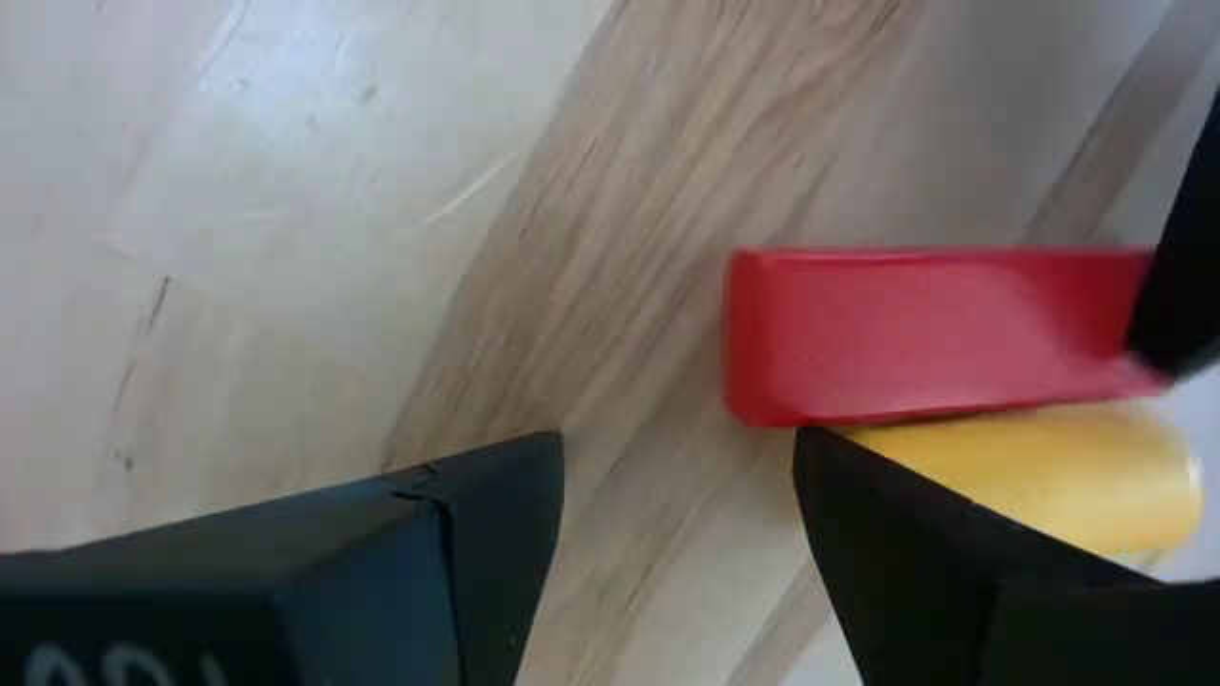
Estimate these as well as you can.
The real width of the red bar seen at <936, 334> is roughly 1.1 inches.
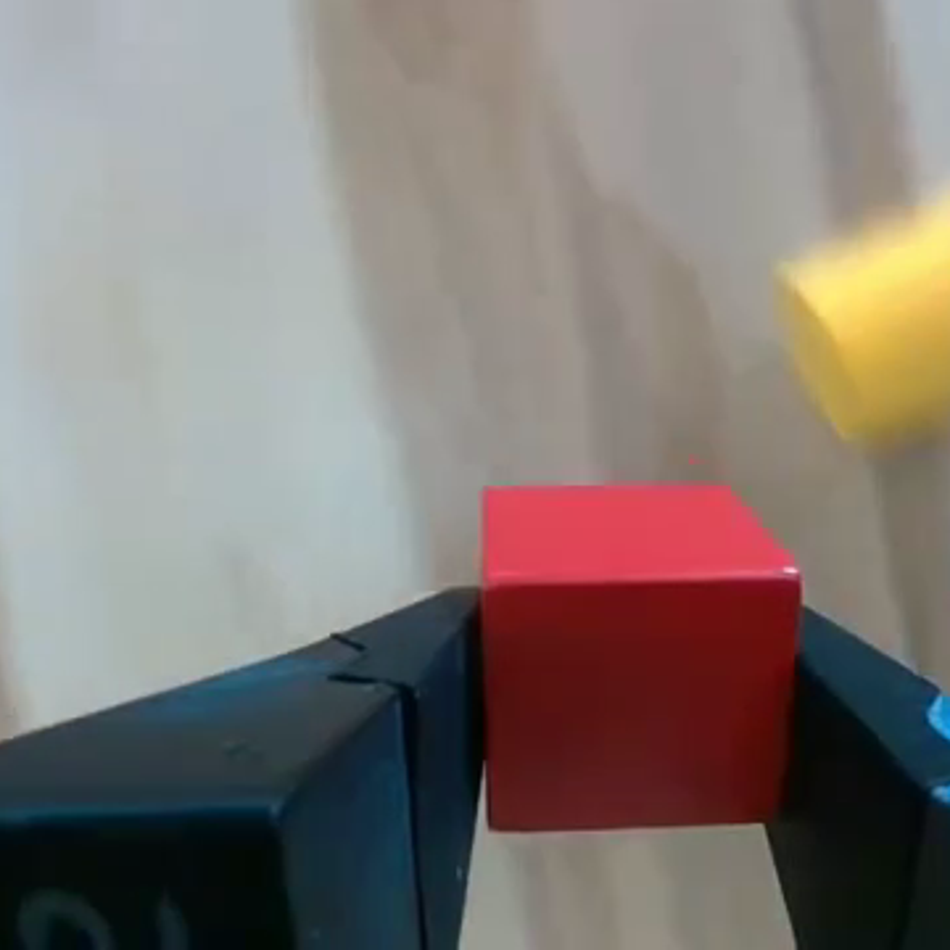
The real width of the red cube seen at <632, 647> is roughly 1.2 inches.
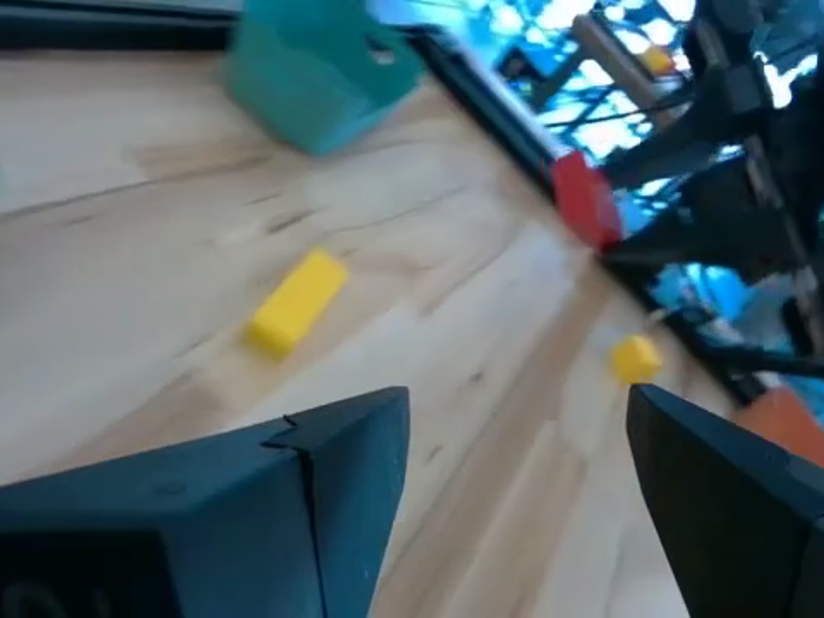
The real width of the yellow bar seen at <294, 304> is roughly 1.1 inches.
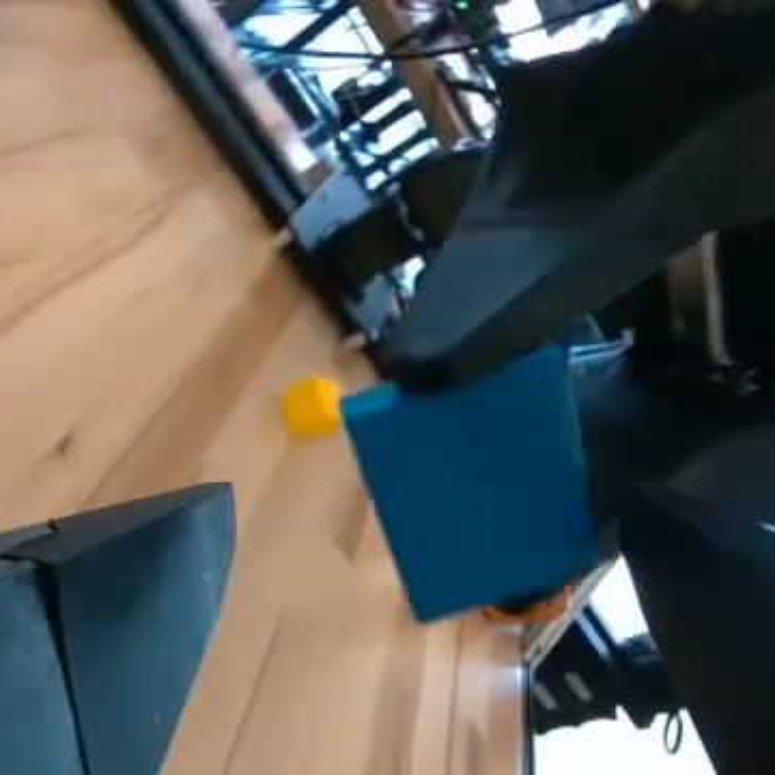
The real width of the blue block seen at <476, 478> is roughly 1.2 inches.
